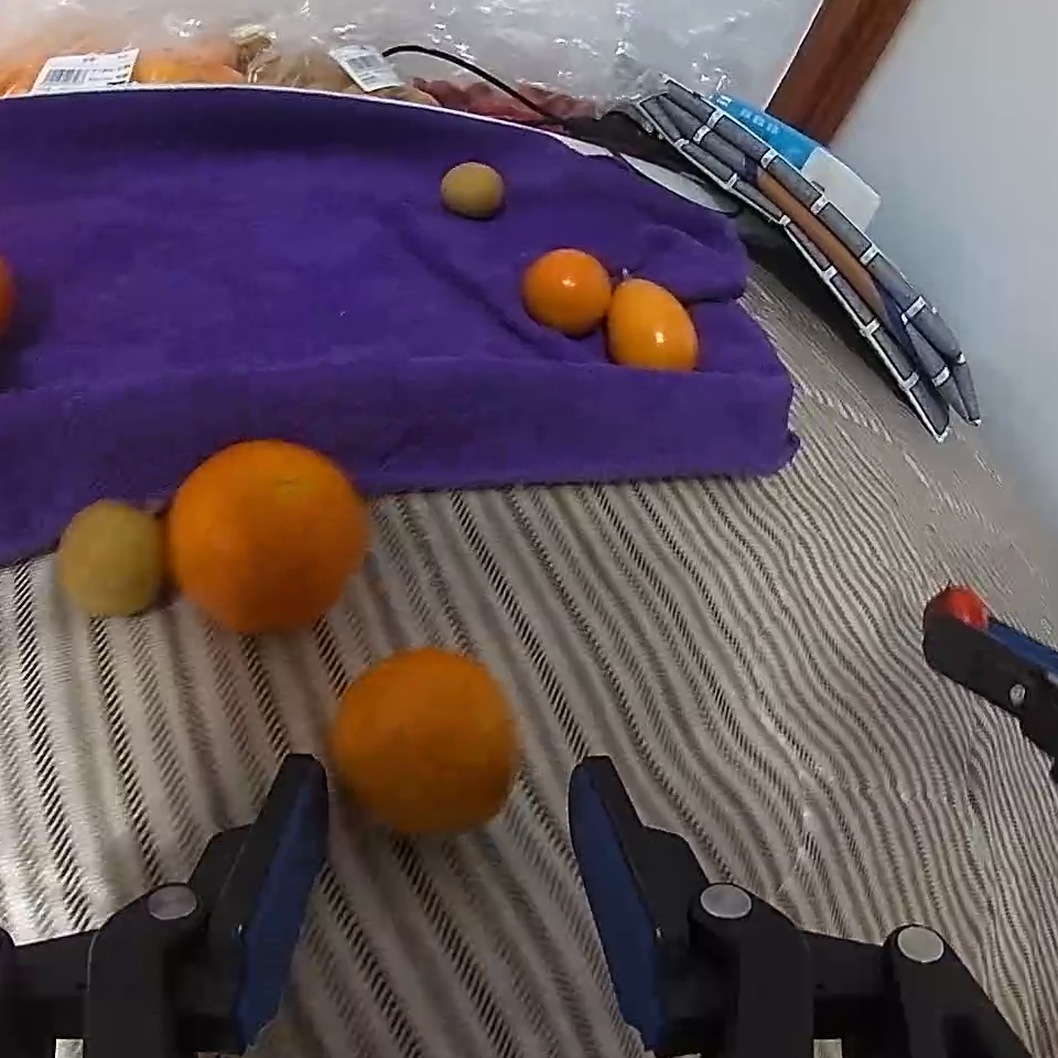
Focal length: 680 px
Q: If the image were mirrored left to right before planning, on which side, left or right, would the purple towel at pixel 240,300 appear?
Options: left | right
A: right
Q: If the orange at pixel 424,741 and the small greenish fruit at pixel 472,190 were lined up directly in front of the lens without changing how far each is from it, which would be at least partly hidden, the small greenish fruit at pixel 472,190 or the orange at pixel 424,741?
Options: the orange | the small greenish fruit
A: the small greenish fruit
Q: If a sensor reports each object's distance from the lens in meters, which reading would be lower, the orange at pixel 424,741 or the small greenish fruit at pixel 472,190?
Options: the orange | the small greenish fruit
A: the orange
